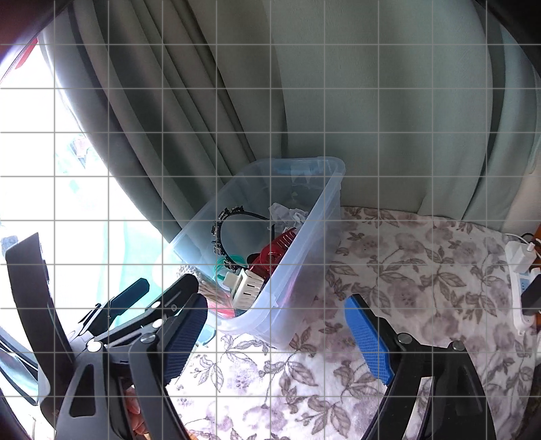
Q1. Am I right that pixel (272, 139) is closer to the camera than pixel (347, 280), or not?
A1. No.

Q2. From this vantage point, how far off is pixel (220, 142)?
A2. Around 38.0 cm.

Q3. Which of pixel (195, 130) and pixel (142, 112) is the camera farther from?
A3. Pixel (195, 130), I'd say.

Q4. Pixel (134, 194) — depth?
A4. The camera is 27.1 cm from pixel (134, 194).

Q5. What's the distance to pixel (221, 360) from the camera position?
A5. Close to 29.4 cm.

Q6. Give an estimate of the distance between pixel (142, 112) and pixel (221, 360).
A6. Roughly 42.8 cm in a straight line.

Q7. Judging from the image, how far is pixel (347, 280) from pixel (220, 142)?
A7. Roughly 35.1 cm.

